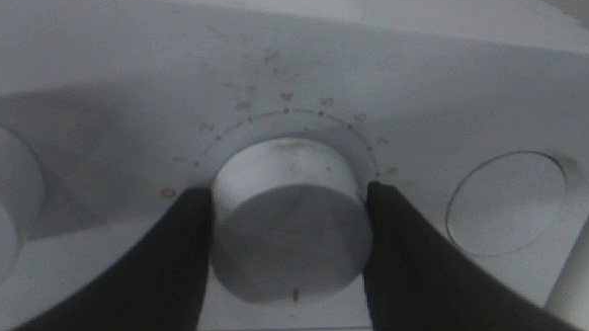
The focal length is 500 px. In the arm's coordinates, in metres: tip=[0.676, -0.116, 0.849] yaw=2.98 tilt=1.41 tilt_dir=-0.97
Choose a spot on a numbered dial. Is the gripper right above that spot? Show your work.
Numbered dial: pixel (287, 240)
Going straight down, the gripper lands at: (286, 226)
Offset right in the picture ≈ 0.012 m
Offset up in the picture ≈ -0.005 m
Picture right, in the arm's axes = (cos(yaw), sin(yaw)) = (cos(2.98), sin(2.98)) = (-0.987, 0.161)
Picture up, in the arm's axes = (-sin(yaw), cos(yaw)) = (-0.161, -0.987)
Move = offset right · picture right + offset up · picture up = 0.012 · (-0.987, 0.161) + (-0.005) · (-0.161, -0.987) = (-0.011, 0.007) m
Goal = tip + move = (0.676, -0.116) + (-0.011, 0.007) = (0.665, -0.109) m
Distance to move = √((-0.011)² + 0.007²) = 0.013 m
Lined up (within 0.02 m)? 0.013 < 0.02, so yes
